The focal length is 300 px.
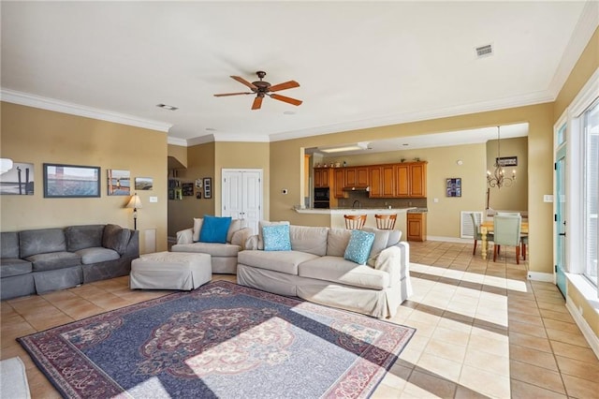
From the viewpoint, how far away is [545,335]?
9.11ft

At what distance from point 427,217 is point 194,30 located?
8.15m

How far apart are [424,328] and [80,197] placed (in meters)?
5.66

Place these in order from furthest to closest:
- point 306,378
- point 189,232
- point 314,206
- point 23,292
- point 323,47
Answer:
point 314,206 > point 189,232 > point 23,292 > point 323,47 > point 306,378

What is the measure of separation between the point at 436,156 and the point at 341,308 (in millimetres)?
6939

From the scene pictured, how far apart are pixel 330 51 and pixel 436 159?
6.71 meters

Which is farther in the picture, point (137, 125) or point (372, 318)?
point (137, 125)

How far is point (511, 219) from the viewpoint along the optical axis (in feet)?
18.2

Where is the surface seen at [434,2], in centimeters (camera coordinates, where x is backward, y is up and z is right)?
(-241, 160, 110)

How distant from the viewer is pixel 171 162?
8367mm

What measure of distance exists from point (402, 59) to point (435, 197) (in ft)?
20.9

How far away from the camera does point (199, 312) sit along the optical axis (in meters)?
3.33

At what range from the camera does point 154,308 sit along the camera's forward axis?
11.3 feet

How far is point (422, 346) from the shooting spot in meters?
2.59

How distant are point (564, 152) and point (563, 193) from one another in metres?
0.56

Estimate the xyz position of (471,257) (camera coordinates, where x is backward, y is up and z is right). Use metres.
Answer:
(-6.28, -1.21, 3.62)

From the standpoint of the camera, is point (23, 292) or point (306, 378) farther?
point (23, 292)

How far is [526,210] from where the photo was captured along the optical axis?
809 cm

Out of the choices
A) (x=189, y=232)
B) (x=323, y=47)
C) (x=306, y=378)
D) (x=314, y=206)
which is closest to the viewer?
(x=306, y=378)

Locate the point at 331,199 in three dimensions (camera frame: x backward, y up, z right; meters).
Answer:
(-10.49, 0.02, 1.14)

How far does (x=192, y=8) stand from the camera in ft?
8.21

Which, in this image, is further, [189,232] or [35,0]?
[189,232]

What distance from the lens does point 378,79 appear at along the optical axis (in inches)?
156
